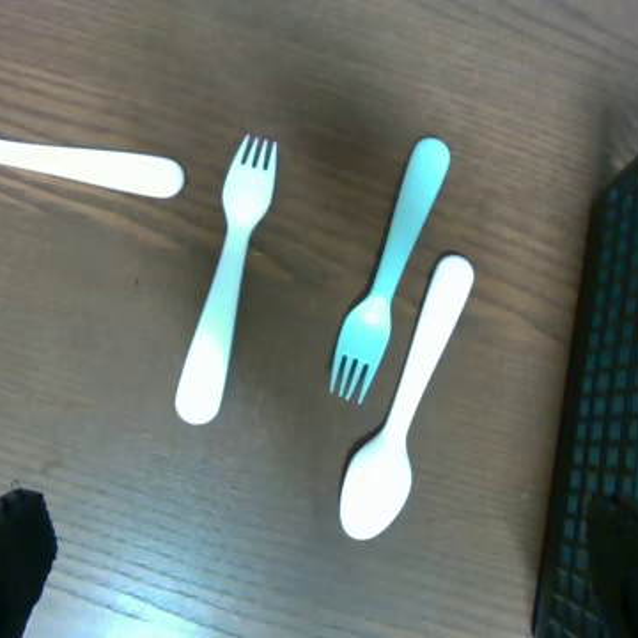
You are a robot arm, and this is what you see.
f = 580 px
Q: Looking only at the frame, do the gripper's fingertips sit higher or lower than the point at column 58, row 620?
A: The gripper's fingertips are higher in the frame.
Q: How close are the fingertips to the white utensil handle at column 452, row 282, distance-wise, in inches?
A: About 10 in from the white utensil handle at column 452, row 282.
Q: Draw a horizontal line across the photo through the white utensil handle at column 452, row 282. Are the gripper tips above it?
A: No.
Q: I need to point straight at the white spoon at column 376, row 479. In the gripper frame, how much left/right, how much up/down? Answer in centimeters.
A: The sideways and vertical offset from the gripper's axis to the white spoon at column 376, row 479 is 3 cm to the right and 13 cm down.
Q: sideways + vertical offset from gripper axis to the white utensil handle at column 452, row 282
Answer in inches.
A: The sideways and vertical offset from the gripper's axis to the white utensil handle at column 452, row 282 is 3 in to the right and 2 in down.
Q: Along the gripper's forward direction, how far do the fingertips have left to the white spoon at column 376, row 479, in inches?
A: Around 6 in to go.
